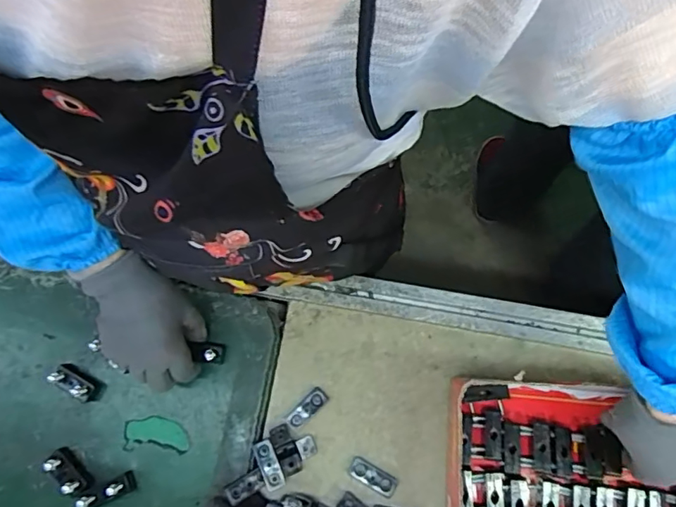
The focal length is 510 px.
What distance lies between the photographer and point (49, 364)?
571 mm

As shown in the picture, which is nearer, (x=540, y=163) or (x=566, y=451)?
(x=566, y=451)

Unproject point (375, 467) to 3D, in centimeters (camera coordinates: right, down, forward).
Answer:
(4.0, 22.5, 53.6)

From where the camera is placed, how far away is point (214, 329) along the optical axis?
22.45 inches

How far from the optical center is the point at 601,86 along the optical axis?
0.259 meters

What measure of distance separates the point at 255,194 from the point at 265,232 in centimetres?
10.5

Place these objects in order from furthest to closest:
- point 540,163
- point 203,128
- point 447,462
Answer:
point 540,163 → point 447,462 → point 203,128

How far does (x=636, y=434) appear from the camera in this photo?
42.3 centimetres

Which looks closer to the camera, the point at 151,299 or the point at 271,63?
the point at 271,63

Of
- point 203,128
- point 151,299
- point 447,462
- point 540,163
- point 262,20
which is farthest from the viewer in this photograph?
point 540,163

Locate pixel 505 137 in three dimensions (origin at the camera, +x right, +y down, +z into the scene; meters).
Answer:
(0.466, -0.323, 1.418)

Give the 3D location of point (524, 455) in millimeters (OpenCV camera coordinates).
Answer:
(190, 206, 519)

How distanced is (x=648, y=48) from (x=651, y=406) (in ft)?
0.935

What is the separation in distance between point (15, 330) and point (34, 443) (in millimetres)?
129

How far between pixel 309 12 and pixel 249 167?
0.281 feet

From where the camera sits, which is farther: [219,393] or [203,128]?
[219,393]

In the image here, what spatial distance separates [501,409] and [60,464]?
0.462 meters

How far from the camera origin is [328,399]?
556 mm

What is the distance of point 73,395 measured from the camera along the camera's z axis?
561 mm

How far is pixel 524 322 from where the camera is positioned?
0.587 meters

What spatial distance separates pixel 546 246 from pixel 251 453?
3.494 ft

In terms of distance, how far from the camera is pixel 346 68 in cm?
23.6

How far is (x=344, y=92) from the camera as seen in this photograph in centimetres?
24.7
